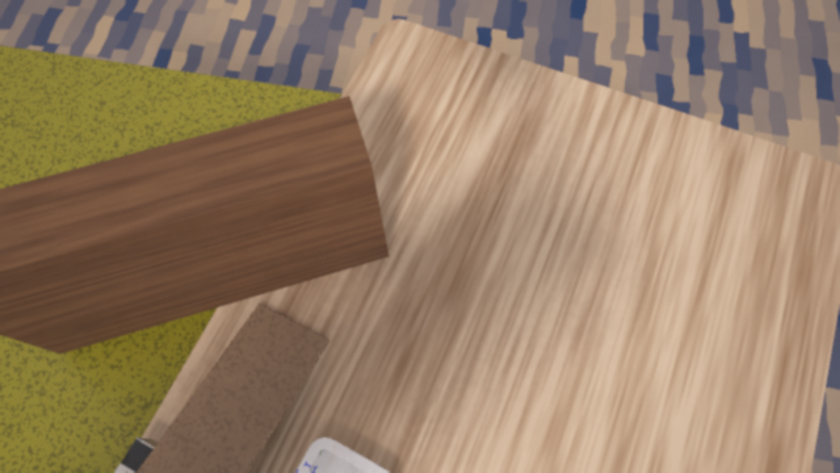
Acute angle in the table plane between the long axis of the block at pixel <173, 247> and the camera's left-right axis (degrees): 17
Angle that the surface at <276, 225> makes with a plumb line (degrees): 0
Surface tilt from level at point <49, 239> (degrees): 0
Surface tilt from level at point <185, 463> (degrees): 11
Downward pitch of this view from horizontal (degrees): 68
